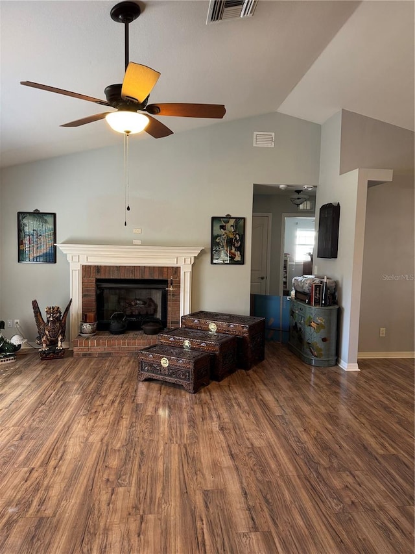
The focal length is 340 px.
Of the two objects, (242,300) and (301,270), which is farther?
(301,270)

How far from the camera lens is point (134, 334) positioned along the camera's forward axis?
4.74m

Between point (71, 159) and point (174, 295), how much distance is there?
239cm

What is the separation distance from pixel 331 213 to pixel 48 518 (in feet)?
13.8

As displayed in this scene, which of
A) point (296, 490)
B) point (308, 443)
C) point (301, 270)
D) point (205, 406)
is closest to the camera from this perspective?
point (296, 490)

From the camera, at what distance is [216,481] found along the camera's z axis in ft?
6.88

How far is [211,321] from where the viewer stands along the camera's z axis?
4242 millimetres

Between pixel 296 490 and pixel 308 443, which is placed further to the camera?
pixel 308 443

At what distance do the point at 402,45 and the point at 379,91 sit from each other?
0.71 m

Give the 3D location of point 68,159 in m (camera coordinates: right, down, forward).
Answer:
(-1.95, -1.64, 4.71)

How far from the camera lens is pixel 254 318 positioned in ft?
14.5

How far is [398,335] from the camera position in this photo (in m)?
4.69

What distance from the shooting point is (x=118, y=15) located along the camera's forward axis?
220 centimetres

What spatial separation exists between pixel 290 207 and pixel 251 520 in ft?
18.9

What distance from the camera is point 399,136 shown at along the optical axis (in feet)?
14.3

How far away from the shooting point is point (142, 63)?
114 inches

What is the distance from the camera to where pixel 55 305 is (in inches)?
190

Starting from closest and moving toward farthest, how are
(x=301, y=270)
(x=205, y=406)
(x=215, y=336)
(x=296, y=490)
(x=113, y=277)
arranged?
1. (x=296, y=490)
2. (x=205, y=406)
3. (x=215, y=336)
4. (x=113, y=277)
5. (x=301, y=270)

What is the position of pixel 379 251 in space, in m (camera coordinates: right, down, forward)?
(2.32, -0.35, 4.55)

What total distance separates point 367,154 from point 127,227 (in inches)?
133

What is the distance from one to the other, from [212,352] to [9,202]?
351cm

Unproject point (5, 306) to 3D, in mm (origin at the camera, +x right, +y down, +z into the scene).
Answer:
(-2848, 411, 4746)

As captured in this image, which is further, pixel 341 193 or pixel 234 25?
pixel 341 193
